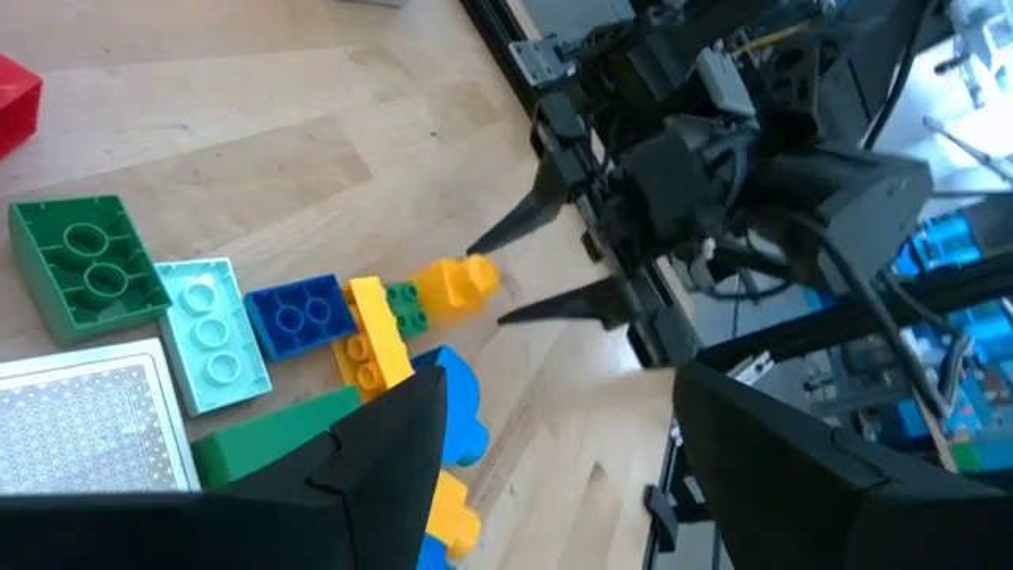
- For someone behind the camera facing the same way, is the blue brick located at (301, 315) on their right-hand side? Answer in JSON.
- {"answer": "no"}
- To drag the blue brick located at (301, 315) toward the middle of the image, which side of it do you hold, left or right? Answer in JSON.
- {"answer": "right"}
